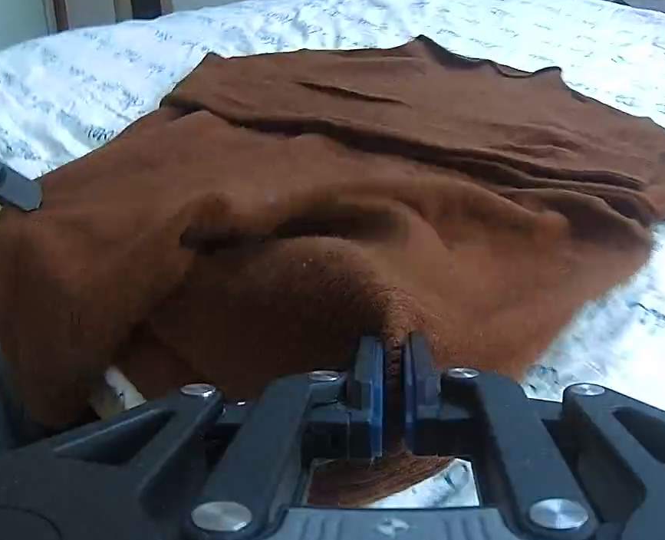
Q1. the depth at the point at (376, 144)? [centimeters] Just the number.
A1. 39.7

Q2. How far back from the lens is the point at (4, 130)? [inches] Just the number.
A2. 18.4

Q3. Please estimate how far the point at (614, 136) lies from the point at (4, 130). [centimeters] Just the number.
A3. 54.9

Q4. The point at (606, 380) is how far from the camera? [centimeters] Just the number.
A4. 23.7

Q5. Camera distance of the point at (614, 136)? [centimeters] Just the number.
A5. 43.0

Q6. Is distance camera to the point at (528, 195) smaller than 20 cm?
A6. No

